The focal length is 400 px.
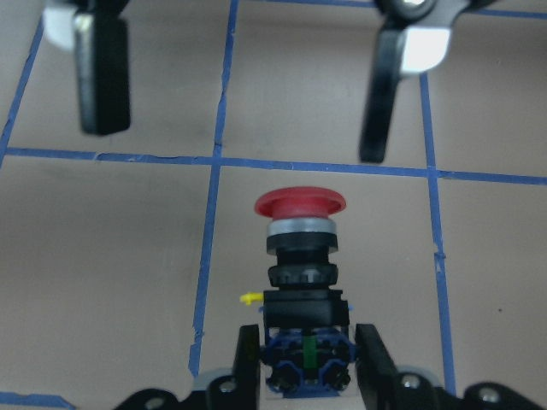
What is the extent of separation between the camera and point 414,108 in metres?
0.467

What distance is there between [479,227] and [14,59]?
0.571 metres

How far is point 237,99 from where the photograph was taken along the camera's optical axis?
0.466 m

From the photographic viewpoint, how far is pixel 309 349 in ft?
0.449

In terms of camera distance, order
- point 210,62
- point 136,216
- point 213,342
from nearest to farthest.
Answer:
point 213,342, point 136,216, point 210,62

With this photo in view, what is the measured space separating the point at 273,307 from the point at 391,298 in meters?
0.279

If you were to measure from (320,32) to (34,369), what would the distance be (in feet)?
1.593

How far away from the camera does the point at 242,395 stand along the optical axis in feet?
0.357

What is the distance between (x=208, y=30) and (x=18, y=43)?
234 millimetres

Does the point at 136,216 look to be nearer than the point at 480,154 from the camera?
Yes

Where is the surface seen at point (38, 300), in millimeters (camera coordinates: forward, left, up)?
(385, 231, -91)

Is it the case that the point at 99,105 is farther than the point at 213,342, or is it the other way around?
the point at 213,342

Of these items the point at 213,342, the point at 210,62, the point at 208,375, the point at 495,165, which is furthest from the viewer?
the point at 210,62

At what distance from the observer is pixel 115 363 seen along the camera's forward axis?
368 millimetres

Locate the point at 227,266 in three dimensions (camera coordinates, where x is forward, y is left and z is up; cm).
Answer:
(40.0, 4.9, -6.0)

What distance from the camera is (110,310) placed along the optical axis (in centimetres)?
38.3

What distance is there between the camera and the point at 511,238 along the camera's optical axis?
1.366ft

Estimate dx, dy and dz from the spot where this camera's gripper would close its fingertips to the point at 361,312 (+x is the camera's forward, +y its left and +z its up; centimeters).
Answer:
(22.8, -7.1, -4.6)

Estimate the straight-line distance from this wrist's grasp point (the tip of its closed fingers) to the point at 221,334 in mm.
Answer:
236

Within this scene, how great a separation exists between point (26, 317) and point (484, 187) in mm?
488

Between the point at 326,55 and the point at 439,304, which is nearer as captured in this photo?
the point at 439,304

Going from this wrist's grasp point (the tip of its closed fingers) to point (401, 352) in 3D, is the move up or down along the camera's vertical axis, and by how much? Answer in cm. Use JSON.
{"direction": "down", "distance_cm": 8.1}

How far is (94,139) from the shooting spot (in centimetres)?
44.4

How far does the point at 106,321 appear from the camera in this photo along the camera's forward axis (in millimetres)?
380

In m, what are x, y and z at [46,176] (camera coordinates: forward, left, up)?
(0.428, 0.248, 0.033)

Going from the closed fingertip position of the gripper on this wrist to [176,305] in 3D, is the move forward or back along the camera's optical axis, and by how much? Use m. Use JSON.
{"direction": "forward", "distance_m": 0.226}

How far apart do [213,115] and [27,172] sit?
0.690 ft
